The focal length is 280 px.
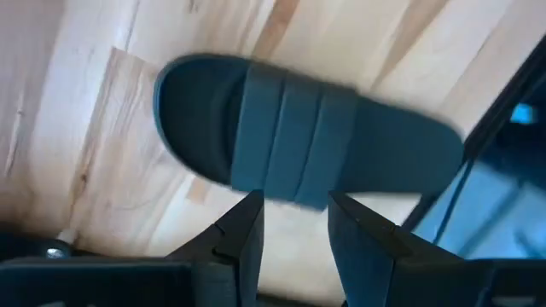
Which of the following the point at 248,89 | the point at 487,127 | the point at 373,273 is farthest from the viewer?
the point at 487,127

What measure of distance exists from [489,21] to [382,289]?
27.2 cm

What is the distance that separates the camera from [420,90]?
0.247m

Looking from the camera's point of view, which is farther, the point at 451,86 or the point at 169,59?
the point at 451,86

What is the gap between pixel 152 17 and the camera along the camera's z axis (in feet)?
0.612

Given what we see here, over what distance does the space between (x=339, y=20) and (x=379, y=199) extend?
16.7 centimetres

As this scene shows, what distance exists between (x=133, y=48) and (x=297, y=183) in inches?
5.86

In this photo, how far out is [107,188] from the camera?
0.757 feet

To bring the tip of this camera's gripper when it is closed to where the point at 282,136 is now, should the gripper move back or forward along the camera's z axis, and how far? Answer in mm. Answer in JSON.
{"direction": "forward", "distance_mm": 70}

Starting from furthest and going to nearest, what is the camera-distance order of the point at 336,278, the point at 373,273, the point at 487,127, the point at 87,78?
the point at 336,278 > the point at 487,127 > the point at 87,78 > the point at 373,273

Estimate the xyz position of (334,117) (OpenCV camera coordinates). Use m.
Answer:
(0.038, -0.025, 0.177)

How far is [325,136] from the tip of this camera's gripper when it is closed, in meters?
0.082

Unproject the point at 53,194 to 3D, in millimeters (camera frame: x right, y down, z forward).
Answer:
(-182, 31, 224)

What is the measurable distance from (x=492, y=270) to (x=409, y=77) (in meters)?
0.238

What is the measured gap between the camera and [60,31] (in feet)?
0.590

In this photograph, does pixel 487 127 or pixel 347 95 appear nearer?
pixel 347 95

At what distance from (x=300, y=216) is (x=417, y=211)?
0.119 m

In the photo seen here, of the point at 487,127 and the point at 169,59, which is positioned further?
the point at 487,127

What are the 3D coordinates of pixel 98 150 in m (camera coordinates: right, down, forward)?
(-0.139, -0.004, 0.216)

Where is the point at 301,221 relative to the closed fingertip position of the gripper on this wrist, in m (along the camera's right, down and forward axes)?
(0.017, 0.049, 0.176)

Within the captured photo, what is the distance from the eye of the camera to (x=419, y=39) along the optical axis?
22.7cm

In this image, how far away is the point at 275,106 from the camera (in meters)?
0.173

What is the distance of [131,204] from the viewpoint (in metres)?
0.241

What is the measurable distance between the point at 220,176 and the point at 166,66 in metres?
0.089

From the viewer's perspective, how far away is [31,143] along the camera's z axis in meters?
0.205

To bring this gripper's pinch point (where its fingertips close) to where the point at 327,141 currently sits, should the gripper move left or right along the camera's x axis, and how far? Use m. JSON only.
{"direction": "right", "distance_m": 0.024}

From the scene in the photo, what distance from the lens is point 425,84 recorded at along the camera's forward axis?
245 mm
